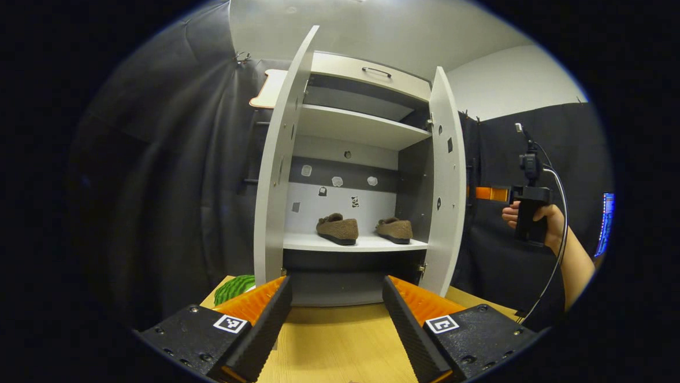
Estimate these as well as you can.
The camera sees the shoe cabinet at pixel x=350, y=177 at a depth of 77.2 cm.
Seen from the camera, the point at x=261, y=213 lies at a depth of 20.8 cm.
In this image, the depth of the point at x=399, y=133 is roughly 63.6 cm.
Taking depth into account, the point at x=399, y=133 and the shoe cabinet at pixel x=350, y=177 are 28.6 cm apart.
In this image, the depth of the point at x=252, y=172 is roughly 74.1 cm.
